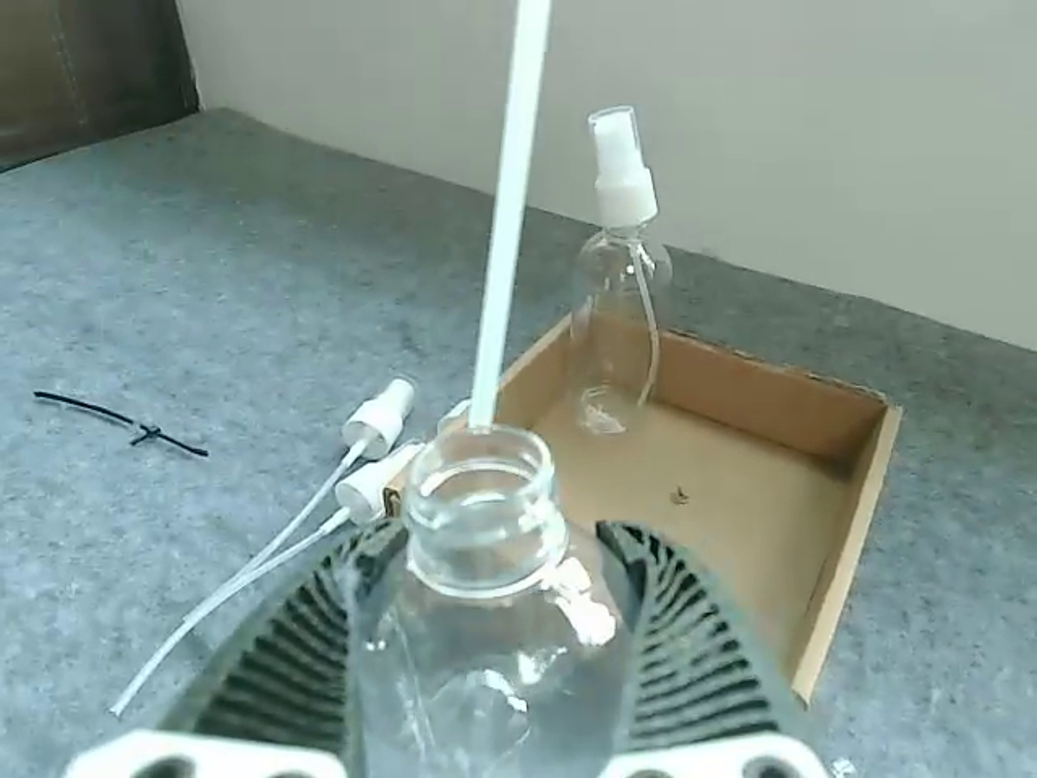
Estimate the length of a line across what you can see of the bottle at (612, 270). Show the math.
Actual span ≈ 4.1 cm
Endpoints: (575, 267), (672, 275)
Span in pixels = √((672 − 575)² + (275 − 267)²) = 97 px
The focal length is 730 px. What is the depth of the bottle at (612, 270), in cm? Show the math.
Distance from the camera = focal length × actual span ÷ span in pixels = 730 × 4.1 ÷ 97 = 30.9 cm
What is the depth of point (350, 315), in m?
0.43
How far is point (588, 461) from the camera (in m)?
0.33
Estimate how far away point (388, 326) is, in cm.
42.0
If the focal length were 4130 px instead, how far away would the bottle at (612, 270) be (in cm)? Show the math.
Distance from the camera = focal length × actual span ÷ span in pixels = 4130 × 4.1 ÷ 97 = 174.6 cm
